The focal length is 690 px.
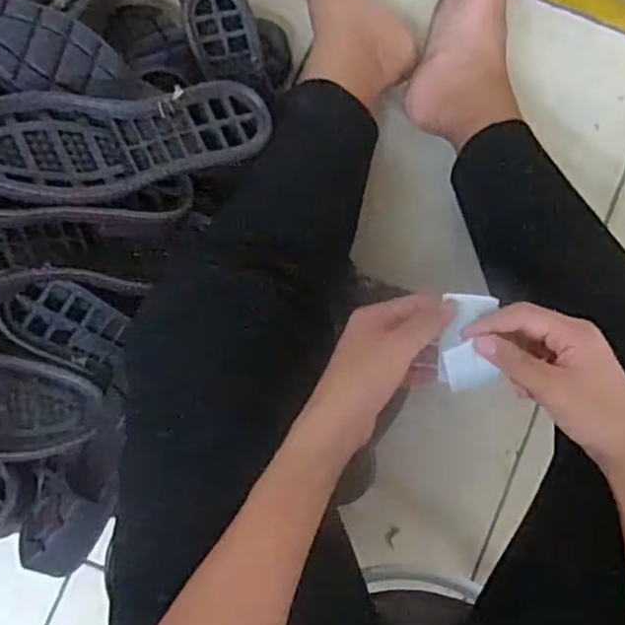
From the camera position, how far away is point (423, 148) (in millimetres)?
770

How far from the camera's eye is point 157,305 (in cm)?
67.8

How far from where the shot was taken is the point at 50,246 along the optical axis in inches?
24.63

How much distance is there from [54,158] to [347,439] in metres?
0.341

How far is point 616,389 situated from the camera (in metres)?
0.435

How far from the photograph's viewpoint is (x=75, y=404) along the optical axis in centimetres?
66.1

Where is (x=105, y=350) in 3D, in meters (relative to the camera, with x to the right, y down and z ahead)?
(-0.190, 0.038, 0.671)

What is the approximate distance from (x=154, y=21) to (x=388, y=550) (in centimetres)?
62.8

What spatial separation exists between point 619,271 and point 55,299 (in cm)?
51.8

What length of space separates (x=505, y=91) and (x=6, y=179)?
509 millimetres

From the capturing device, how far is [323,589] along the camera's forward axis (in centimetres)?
50.0

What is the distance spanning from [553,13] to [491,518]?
0.603m

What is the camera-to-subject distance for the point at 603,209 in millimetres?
777

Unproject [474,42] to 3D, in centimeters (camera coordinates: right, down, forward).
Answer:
(18.3, -29.4, 75.6)

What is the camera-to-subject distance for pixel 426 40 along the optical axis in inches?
31.37

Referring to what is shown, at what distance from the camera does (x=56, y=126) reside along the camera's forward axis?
1.951 ft

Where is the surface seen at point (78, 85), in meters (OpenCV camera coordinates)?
(-0.201, -0.198, 0.638)
